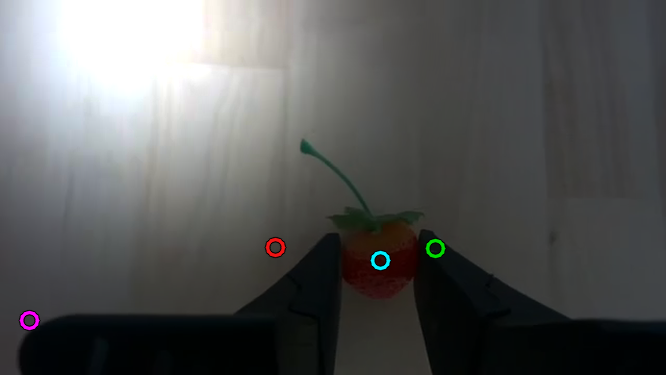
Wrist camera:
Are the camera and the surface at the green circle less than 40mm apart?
No
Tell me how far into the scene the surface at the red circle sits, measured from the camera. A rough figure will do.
Roughly 101mm
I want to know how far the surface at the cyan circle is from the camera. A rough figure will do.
Roughly 90mm
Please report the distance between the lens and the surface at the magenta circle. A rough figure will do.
Roughly 92mm
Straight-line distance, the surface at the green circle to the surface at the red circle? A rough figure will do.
Roughly 46mm
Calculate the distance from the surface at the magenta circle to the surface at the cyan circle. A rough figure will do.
Roughly 98mm
